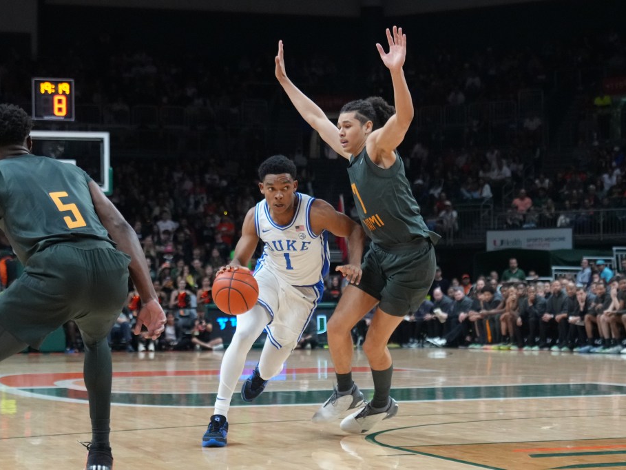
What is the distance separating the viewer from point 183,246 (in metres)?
21.6

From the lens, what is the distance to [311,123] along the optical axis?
6660 mm

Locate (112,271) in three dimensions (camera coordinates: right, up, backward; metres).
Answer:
(-0.86, -0.15, -4.10)

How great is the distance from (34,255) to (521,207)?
19.8 meters

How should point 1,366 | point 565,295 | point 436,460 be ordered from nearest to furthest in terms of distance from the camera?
1. point 436,460
2. point 1,366
3. point 565,295

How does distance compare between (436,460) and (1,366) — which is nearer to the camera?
(436,460)

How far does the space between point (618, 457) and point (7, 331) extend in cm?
314

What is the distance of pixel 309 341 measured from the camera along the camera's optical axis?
713 inches

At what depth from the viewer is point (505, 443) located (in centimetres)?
551

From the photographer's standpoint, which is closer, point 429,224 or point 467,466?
point 467,466

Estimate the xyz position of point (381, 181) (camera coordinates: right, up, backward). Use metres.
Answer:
(0.43, 0.33, -5.94)

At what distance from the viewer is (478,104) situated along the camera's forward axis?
88.2ft

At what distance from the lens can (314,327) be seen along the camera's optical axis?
18.1m

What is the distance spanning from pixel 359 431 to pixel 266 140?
21850mm

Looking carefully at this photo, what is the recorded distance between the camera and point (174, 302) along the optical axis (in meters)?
17.7

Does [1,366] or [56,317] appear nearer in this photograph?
[56,317]

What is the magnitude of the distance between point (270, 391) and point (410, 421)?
256cm

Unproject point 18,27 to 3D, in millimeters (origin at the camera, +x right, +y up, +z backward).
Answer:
(-8222, 5787, -26810)

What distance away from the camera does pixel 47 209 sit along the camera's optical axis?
160 inches

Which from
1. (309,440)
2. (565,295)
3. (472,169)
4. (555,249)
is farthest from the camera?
(472,169)

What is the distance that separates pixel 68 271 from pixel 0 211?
406 mm

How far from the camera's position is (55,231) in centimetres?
405

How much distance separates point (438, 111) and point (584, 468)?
23.4 metres
